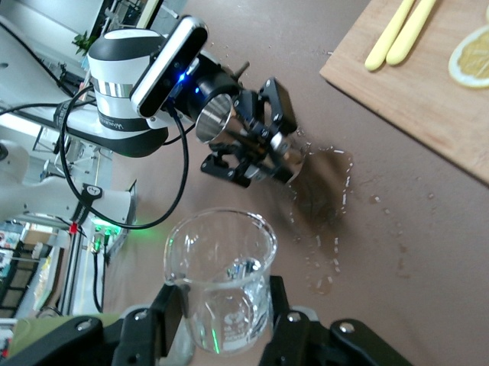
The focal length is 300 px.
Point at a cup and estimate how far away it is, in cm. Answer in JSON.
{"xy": [219, 252], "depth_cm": 17.2}
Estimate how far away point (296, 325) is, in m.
0.110
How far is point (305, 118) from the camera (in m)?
0.421
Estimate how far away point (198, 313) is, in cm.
13.7
